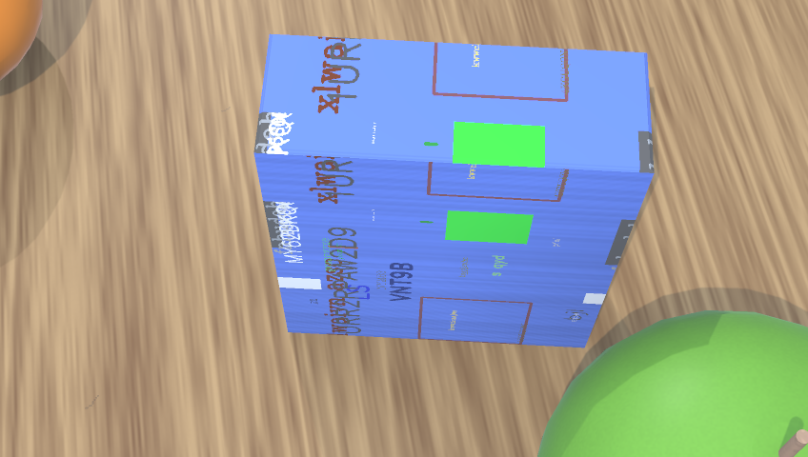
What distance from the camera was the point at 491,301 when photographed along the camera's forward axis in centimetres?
27.5

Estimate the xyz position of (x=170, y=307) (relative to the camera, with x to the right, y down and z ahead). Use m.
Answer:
(-0.061, 0.021, 0.301)

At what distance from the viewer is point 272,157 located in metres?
0.22

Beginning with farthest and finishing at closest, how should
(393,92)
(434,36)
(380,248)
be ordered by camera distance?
(434,36), (380,248), (393,92)

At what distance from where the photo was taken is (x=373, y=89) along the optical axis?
0.23 meters

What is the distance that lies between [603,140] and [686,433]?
5.7cm

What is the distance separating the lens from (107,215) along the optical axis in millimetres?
314

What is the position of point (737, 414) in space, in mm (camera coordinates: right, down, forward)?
(61, 34, 211)

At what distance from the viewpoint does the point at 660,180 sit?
1.054 feet

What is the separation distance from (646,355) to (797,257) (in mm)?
102

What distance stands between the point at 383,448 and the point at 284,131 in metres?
0.10

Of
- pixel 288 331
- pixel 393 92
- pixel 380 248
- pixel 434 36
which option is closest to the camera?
pixel 393 92

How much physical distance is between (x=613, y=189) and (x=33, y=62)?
0.621ft

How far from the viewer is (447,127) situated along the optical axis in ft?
0.73

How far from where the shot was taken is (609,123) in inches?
8.82

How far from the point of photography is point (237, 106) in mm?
331

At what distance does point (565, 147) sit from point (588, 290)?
56 mm

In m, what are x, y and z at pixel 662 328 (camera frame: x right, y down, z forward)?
(0.053, 0.020, 0.236)

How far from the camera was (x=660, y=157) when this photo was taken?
32.5 centimetres

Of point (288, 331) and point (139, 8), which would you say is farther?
point (139, 8)

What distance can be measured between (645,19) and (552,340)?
0.365 ft

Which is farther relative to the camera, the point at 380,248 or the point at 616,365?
the point at 380,248
